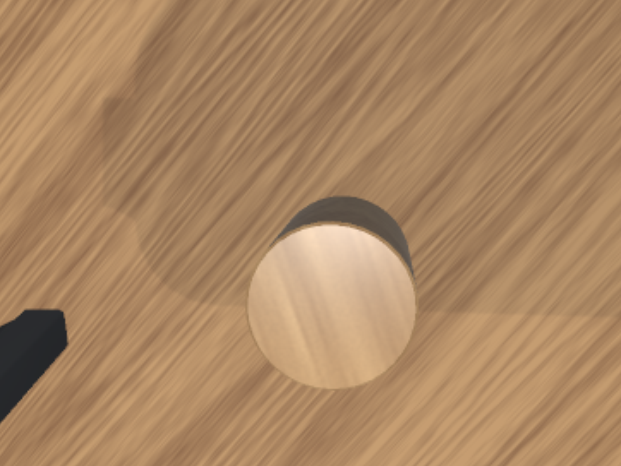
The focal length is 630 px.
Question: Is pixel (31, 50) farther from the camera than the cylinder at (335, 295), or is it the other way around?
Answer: Depth comparison of pixel (31, 50) and the cylinder at (335, 295): the farther is pixel (31, 50).

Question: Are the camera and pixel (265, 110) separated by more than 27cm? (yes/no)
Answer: No

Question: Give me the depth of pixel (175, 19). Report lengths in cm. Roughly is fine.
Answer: Pixel (175, 19) lies at roughly 13cm from the camera.

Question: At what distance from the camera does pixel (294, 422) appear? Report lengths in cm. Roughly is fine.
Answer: The range from the camera to pixel (294, 422) is 15cm.

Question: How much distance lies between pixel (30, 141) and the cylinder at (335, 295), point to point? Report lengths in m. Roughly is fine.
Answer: The direct distance between pixel (30, 141) and the cylinder at (335, 295) works out to 0.08m.

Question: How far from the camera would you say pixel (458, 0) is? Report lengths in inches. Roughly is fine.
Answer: The estimated depth of pixel (458, 0) from the camera is 5in.

